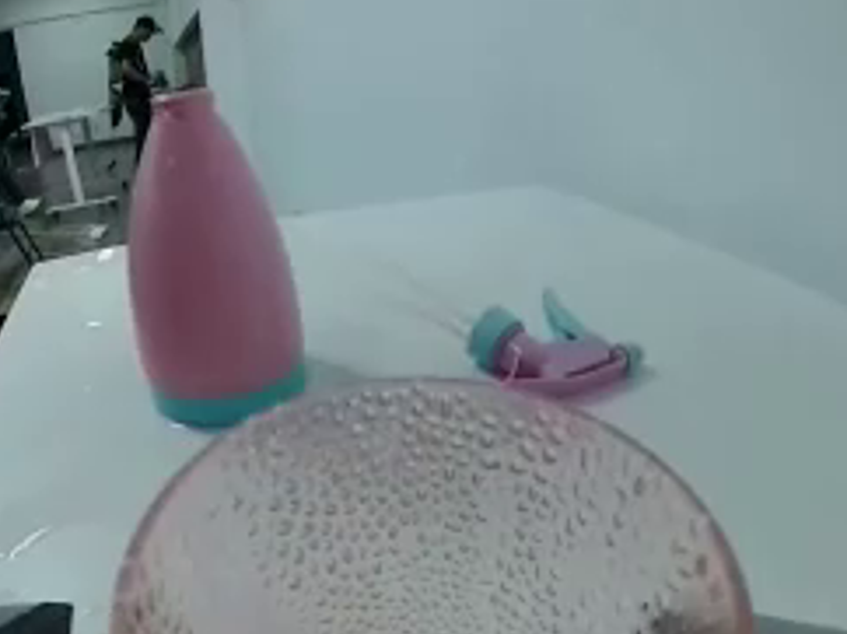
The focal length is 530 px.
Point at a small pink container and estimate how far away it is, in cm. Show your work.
Location: (208, 267)
Endpoints: (132, 270), (280, 245)
Size in the image = √((280 − 132)² + (270 − 245)²) = 150 px
Actual size ≈ 6.8 cm
Distance = focal length × actual size ÷ size in the image = 530 × 6.8 ÷ 150 = 24.0 cm
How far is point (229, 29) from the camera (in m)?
2.85
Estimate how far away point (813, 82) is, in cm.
33.2
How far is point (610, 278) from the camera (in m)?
0.35
